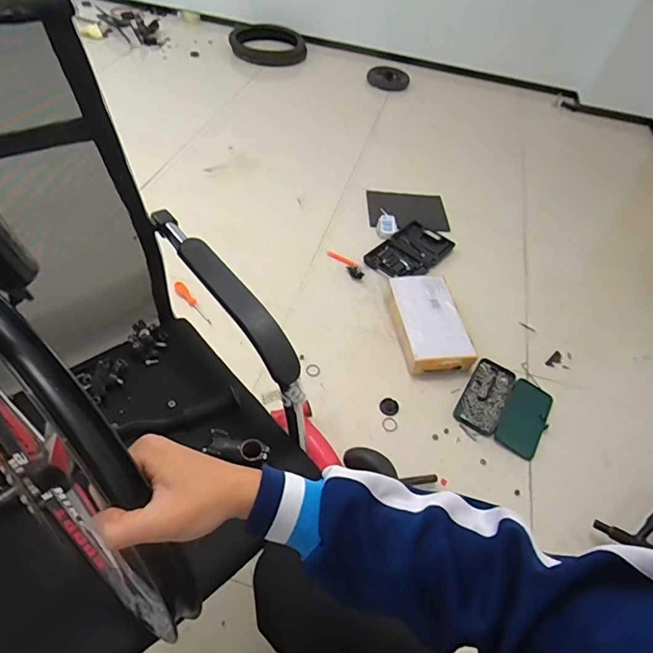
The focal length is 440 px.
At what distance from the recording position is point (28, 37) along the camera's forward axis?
0.533 metres

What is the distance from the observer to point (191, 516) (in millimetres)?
310

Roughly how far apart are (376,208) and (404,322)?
0.647m

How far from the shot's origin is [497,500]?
1.134 m

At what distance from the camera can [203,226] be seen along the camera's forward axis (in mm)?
1717

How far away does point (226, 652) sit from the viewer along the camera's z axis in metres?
0.888

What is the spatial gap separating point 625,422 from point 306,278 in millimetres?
1109

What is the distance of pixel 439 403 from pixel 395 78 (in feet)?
6.495

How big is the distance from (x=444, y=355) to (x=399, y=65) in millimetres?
1839

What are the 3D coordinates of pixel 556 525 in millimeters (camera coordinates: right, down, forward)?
(588, 509, 1123)

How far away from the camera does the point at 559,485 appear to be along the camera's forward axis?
118.1cm

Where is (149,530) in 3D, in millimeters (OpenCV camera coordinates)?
(-117, 135, 290)

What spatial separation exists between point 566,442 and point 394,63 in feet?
6.995

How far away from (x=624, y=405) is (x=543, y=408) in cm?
28.3

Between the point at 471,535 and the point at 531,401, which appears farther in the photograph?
the point at 531,401

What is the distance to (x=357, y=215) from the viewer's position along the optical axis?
1.808 metres

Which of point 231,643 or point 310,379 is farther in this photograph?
point 310,379

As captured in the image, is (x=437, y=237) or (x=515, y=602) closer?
(x=515, y=602)

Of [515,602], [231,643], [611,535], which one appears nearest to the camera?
[515,602]

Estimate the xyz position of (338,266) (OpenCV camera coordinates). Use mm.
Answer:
(44, -219, 1615)

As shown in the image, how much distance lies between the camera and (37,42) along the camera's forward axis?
21.09 inches

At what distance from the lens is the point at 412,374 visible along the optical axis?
1350 millimetres

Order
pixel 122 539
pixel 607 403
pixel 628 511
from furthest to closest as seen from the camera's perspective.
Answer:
pixel 607 403 > pixel 628 511 > pixel 122 539
